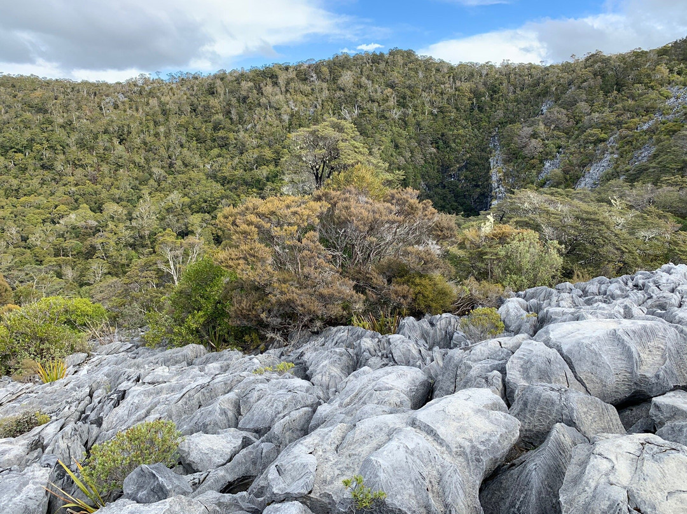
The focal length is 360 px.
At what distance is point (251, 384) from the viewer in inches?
280

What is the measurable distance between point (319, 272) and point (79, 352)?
10305 mm

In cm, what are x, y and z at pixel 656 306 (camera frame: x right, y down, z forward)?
(691, 109, 805)

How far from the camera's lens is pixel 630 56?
59.4 meters

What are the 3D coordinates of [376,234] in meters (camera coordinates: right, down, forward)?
(1.13, -0.76, 12.29)

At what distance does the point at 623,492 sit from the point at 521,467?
1.06 meters

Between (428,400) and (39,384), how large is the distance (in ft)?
39.7

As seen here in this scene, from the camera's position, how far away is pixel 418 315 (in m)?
11.2

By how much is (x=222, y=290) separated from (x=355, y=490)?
986cm

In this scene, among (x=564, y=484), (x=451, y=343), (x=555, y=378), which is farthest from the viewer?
(x=451, y=343)

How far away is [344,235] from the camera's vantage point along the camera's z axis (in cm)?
1259

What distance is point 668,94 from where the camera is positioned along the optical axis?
46094 millimetres

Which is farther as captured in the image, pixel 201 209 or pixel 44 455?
pixel 201 209

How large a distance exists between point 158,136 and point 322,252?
3213 inches

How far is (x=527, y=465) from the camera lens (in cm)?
365

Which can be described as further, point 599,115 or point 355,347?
point 599,115

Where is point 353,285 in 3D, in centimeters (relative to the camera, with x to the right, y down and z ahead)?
(32, 94, 1189)

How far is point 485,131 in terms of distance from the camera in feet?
253

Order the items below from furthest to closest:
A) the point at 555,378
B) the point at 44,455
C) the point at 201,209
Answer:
the point at 201,209
the point at 44,455
the point at 555,378

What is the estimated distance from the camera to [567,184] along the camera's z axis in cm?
4706

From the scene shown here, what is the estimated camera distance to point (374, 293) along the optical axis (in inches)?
468

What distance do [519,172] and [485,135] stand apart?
75.1 ft

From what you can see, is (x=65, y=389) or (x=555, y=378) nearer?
(x=555, y=378)
